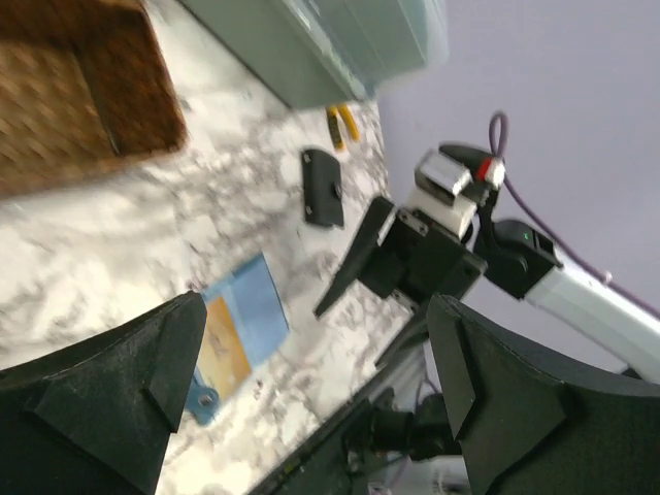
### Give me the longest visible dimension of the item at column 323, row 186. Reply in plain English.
Around 11.0 cm long.

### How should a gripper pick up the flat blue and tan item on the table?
Gently, by its edges

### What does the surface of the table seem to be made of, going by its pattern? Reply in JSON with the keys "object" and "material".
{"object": "table surface", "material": "marble or marble-look material"}

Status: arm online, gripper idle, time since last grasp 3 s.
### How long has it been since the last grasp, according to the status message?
It has been 3 s since the last grasp.

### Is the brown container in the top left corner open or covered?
Open at the top

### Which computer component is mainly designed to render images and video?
The graphics card (GPU)

